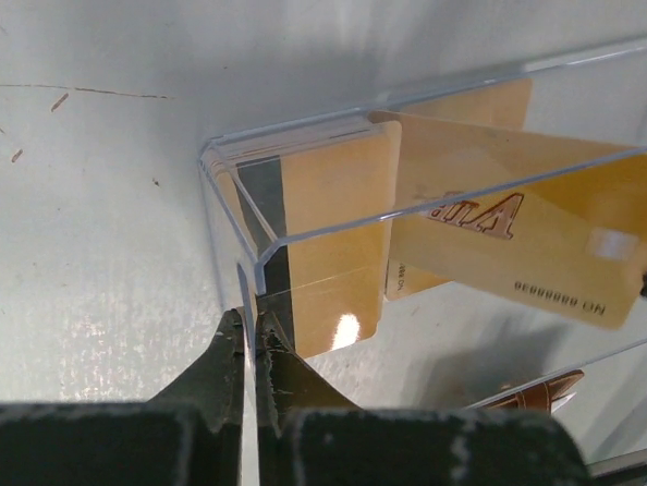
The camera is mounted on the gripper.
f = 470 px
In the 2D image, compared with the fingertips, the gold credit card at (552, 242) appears higher.
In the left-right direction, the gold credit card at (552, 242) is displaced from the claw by 3.6 inches right.
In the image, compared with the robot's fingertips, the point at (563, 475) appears lower.
